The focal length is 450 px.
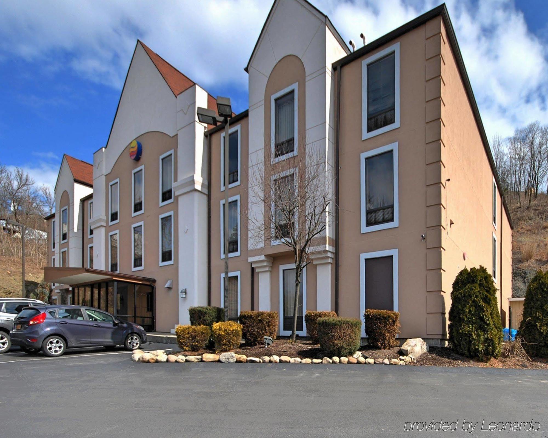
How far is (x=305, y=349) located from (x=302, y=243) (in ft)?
10.7

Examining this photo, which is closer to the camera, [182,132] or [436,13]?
[436,13]

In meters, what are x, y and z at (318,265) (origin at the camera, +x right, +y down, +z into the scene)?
(1.46, 1.53, 14.82)

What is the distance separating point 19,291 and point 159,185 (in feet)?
88.7

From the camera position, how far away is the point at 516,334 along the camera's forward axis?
11.6 metres

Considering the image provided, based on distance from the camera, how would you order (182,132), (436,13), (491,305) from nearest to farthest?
(491,305)
(436,13)
(182,132)

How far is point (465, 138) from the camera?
16516 millimetres

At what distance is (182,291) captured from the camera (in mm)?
19594

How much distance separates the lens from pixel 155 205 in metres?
22.6

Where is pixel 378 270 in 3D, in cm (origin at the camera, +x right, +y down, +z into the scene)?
(315, 155, 1349)

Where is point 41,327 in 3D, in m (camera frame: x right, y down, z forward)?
(-6.52, 3.04, 12.55)

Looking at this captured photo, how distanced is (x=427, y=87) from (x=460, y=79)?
3.46 m

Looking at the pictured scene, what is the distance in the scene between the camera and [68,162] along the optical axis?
33.6m

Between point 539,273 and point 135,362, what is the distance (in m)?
10.6

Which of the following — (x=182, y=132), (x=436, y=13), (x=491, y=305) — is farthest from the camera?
(x=182, y=132)

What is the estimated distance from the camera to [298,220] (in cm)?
1304

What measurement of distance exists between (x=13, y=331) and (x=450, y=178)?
44.8 ft

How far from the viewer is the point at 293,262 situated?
15.8 m

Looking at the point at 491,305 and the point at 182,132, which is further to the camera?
the point at 182,132

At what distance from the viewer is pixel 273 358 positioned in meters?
10.3

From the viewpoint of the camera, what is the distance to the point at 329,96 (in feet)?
49.4

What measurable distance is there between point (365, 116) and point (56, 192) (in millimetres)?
28436
